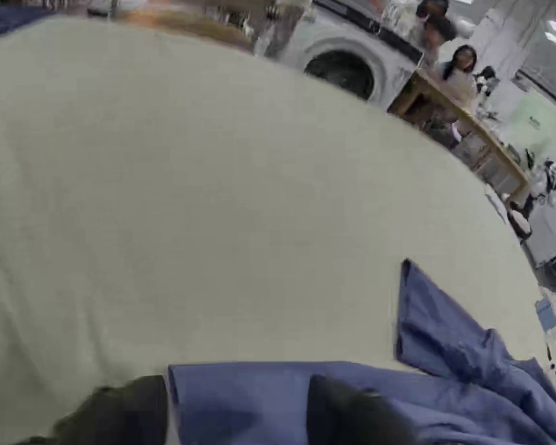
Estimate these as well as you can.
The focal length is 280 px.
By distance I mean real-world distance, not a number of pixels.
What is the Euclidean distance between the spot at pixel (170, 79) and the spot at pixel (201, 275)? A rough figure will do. Approximately 34 centimetres.
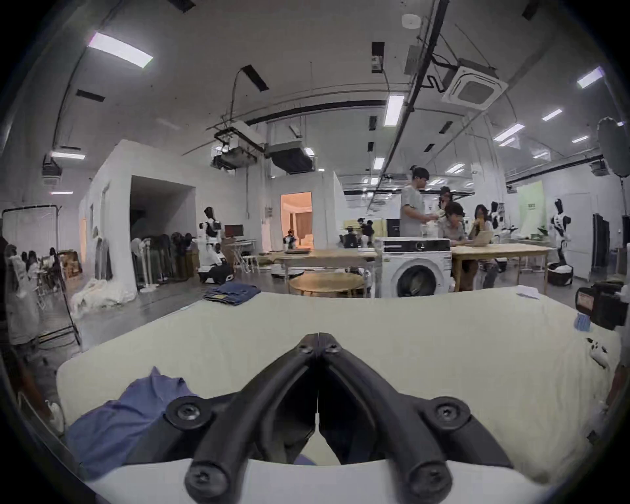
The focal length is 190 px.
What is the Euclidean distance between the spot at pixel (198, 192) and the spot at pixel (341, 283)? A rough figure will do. Approximately 462 centimetres.
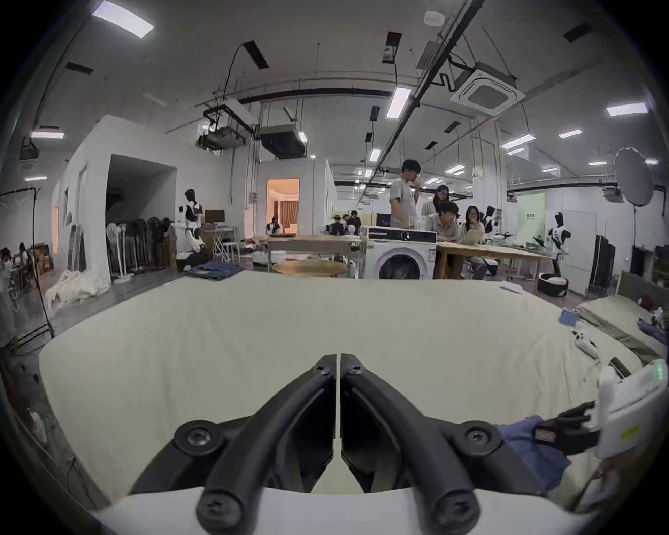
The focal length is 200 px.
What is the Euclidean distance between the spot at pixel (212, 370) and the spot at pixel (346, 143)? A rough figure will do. Approximately 950 centimetres.
